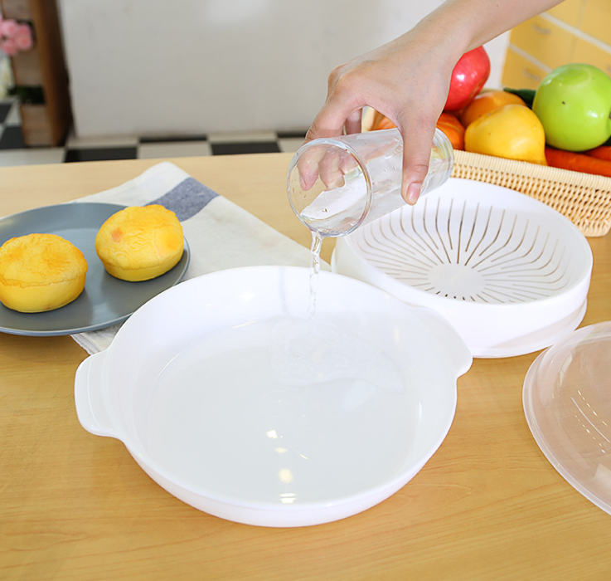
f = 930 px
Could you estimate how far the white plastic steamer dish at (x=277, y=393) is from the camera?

69.3 cm

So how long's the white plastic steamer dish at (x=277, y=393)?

28.2 cm

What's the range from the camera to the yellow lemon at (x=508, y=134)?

88.2 cm

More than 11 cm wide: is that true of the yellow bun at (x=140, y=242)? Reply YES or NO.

NO

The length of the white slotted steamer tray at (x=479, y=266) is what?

22.6 cm

